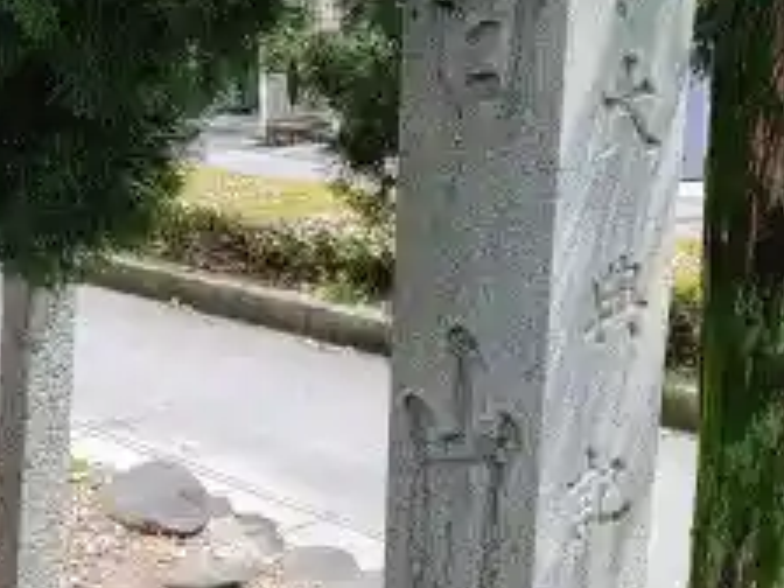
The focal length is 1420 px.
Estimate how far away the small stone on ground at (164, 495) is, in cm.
506.2
